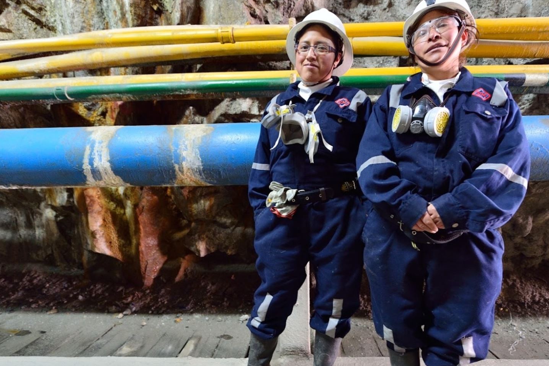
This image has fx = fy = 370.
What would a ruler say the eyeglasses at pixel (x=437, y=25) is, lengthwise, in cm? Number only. 17
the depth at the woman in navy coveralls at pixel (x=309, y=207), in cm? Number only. 142
